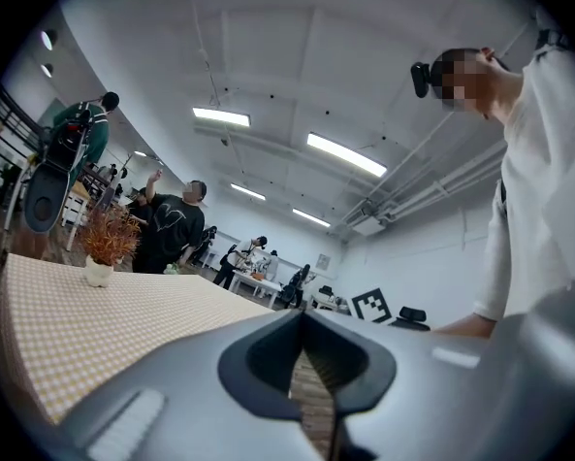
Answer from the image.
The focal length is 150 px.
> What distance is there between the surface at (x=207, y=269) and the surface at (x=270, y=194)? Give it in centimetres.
roughly 323.9 cm
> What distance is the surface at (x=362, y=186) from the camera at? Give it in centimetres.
291.7 cm or so.
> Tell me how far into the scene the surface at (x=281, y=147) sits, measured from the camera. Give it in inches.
About 114.1 in from the camera.
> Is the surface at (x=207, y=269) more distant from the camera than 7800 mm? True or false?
false
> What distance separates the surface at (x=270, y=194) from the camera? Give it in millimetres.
4558 mm from the camera.
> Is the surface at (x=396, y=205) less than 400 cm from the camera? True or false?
true
